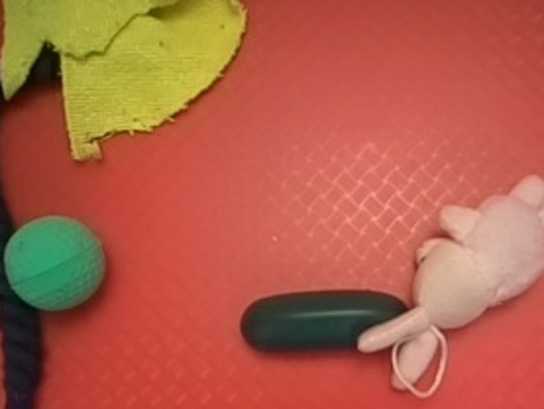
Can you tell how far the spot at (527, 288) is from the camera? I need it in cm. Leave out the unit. 26.7
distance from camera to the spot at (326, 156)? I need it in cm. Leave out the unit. 30.9
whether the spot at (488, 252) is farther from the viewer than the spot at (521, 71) no
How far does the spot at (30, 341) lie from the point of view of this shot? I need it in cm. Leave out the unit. 30.4
